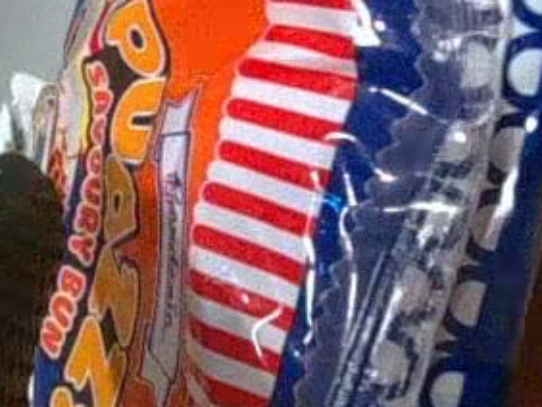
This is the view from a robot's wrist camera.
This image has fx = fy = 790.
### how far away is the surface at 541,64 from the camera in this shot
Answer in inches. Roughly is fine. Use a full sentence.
The surface at 541,64 is at a depth of 3 inches.

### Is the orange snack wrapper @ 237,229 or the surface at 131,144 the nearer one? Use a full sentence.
In the comparison between the orange snack wrapper @ 237,229 and the surface at 131,144, the closer to the camera is the orange snack wrapper @ 237,229.

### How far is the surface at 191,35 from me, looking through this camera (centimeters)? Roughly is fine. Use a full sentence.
The surface at 191,35 appears at a camera distance of 10 centimeters.

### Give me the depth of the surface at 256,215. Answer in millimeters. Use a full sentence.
The range from the camera to the surface at 256,215 is 78 millimeters.

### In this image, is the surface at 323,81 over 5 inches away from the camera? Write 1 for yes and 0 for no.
0

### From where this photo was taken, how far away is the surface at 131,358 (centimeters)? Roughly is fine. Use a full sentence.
The estimated depth of the surface at 131,358 from the camera is 10 centimeters.

